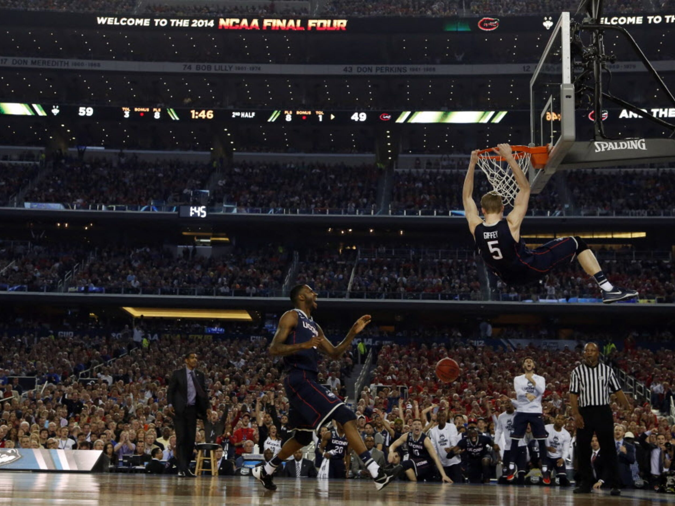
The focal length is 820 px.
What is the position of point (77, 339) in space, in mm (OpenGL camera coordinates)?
(-11870, -3957, -37549)

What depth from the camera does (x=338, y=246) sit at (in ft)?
150

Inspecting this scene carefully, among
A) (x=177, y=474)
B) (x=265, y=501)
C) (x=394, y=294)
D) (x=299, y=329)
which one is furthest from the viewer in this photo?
(x=394, y=294)

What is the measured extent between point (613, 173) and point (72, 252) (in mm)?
29723

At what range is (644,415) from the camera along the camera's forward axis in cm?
1900

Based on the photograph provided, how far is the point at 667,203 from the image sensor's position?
41713 mm

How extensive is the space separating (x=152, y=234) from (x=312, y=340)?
3900cm

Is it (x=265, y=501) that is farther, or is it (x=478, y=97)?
(x=478, y=97)

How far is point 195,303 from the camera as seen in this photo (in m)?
40.1

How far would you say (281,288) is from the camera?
4011 cm

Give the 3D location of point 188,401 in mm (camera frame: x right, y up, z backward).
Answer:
(-2441, -2445, -13494)

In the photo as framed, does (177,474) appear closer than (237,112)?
Yes

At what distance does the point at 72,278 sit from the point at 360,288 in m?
14.3

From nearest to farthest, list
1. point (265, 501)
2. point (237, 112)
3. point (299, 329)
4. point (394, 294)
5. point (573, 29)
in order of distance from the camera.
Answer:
point (265, 501), point (299, 329), point (573, 29), point (394, 294), point (237, 112)

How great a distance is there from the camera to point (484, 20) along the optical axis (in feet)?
148

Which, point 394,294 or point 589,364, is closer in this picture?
point 589,364

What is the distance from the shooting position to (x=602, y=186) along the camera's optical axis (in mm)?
44004

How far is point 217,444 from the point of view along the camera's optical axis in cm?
1654

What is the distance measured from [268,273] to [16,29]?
21614 millimetres

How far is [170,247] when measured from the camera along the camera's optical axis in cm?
4620

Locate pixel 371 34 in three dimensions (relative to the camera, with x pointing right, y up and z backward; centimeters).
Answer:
(195, 1265, -4762)

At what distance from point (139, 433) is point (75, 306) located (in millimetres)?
27359

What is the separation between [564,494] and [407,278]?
2928cm
